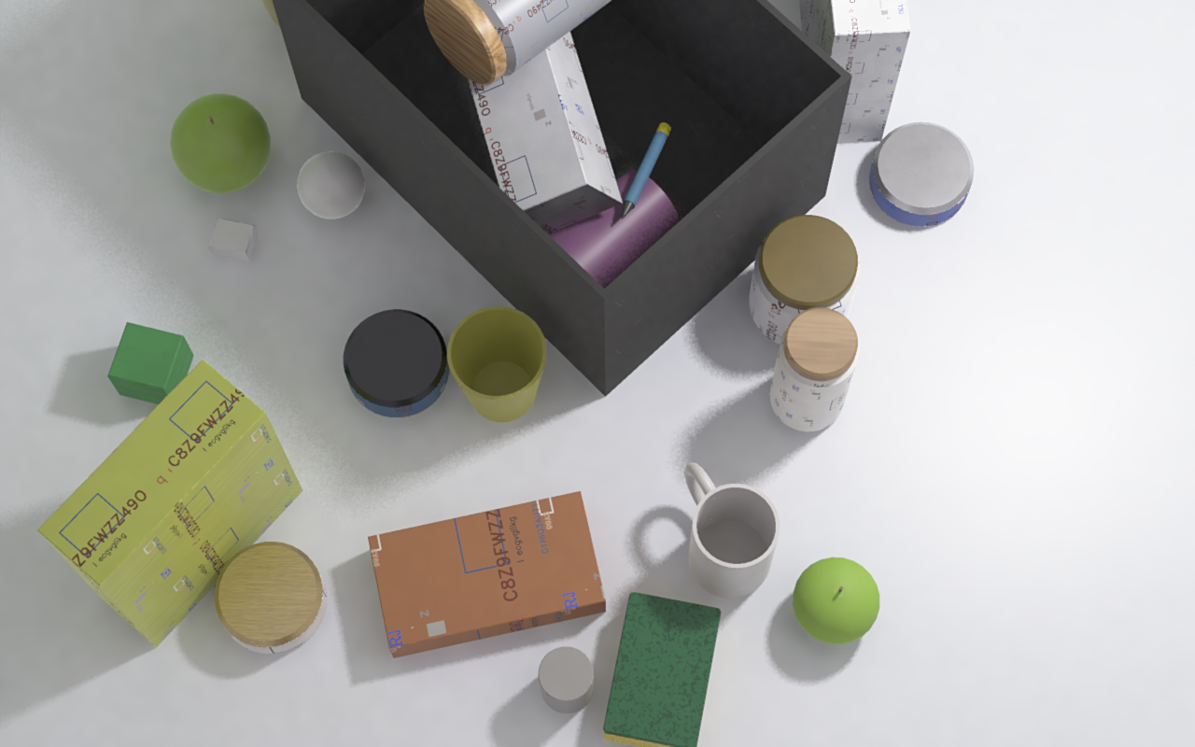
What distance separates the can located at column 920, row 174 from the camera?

1.82 m

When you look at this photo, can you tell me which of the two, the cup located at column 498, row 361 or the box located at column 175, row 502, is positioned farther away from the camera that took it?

the cup

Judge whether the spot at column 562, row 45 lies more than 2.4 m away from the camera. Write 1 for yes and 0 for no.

0

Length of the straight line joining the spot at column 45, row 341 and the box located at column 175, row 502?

0.33 m

